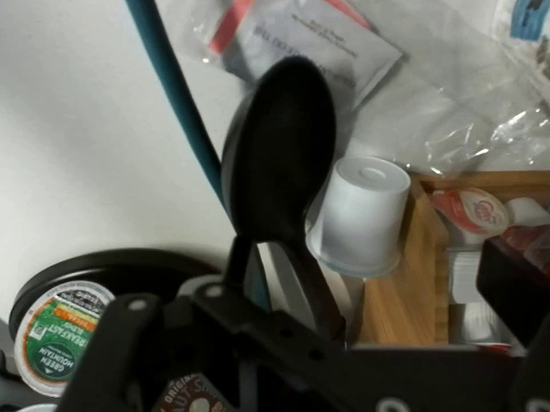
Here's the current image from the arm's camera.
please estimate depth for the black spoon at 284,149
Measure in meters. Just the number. 0.170
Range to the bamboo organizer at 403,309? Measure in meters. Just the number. 0.225
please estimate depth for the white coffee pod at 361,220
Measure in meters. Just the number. 0.191
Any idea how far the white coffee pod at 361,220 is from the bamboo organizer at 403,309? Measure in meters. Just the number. 0.067
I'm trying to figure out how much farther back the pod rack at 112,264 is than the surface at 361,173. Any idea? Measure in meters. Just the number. 0.037
